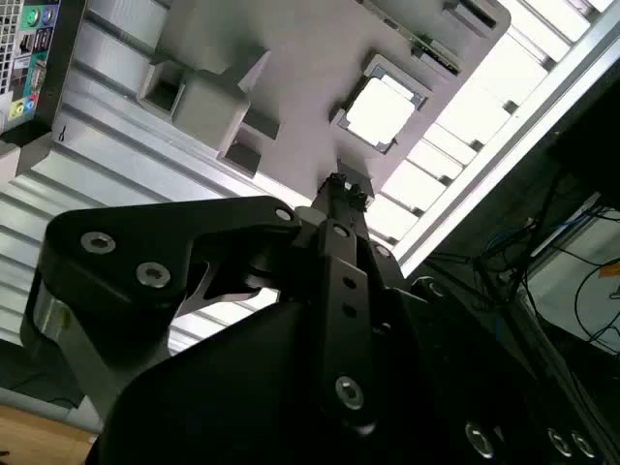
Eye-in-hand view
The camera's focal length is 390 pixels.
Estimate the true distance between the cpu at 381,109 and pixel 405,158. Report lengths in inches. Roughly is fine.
Around 2 in, point to point.
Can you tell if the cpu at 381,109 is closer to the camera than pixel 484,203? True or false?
True.
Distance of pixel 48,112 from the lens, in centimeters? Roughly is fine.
Approximately 31 cm.
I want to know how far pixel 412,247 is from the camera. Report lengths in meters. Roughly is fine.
It's 0.39 m away.
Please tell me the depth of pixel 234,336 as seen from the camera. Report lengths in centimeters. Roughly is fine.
I'd say 7 cm.
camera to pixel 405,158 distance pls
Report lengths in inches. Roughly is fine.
13 in from the camera.
